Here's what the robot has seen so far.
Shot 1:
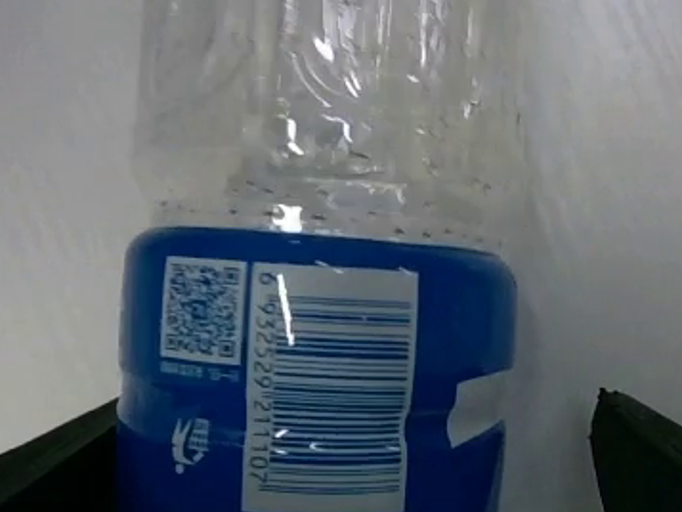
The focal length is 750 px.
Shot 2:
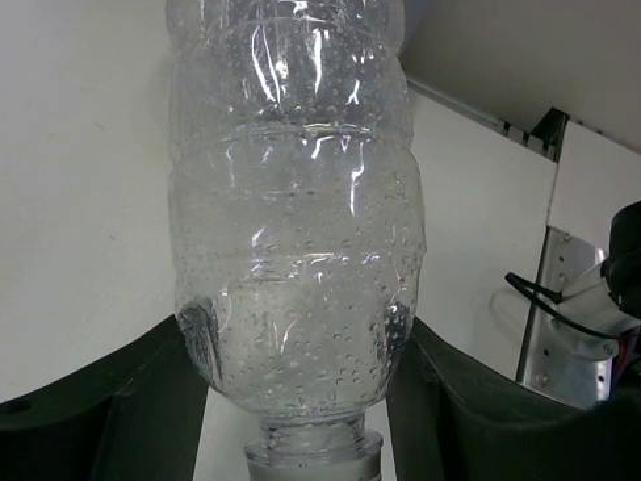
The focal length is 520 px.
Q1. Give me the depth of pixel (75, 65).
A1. 55.4 cm

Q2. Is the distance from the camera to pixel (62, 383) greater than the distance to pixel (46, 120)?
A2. no

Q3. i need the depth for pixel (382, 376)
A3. 10.6 cm

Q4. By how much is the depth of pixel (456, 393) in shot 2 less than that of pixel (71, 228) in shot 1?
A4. 9.0 cm

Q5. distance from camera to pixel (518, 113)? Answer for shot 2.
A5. 72.5 cm

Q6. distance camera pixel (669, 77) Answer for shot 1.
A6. 15.2 cm

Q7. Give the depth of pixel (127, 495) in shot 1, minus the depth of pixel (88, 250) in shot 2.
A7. -34.7 cm

